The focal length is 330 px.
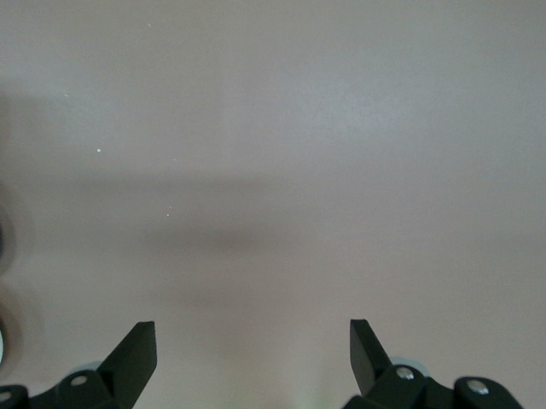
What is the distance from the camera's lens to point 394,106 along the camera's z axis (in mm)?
522

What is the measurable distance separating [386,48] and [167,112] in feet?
1.183

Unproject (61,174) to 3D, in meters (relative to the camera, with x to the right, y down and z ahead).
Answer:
(-0.372, -0.055, 0.570)

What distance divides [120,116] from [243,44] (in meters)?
0.234

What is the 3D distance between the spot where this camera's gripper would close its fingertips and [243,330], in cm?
48.6

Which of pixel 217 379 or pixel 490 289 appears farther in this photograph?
pixel 217 379

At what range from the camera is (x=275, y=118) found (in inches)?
21.05

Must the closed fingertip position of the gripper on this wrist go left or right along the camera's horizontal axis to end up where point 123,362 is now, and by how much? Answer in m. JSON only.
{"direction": "left", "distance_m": 0.043}

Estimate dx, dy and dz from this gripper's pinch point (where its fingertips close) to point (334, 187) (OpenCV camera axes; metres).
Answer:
(0.110, -0.090, 0.389)

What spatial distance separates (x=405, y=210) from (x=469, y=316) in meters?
0.234

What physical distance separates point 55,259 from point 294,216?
1.466 feet

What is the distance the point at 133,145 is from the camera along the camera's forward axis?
55.4cm

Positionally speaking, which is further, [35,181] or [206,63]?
[35,181]

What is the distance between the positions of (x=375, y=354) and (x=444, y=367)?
62.2cm

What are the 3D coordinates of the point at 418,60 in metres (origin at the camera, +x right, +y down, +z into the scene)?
(0.221, -0.224, 0.506)

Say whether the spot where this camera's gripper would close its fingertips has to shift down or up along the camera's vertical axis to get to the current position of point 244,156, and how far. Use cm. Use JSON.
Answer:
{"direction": "up", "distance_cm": 14.2}

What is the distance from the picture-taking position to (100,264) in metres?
0.602

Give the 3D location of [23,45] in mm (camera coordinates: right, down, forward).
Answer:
(-407, -259, 529)

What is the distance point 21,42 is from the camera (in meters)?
0.528

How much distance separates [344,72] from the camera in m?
0.515

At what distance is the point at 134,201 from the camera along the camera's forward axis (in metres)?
0.574

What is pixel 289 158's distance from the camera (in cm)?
54.6

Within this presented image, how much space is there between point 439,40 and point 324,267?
407 millimetres

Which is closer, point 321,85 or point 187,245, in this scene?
point 321,85

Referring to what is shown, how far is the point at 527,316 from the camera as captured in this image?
22.97 inches
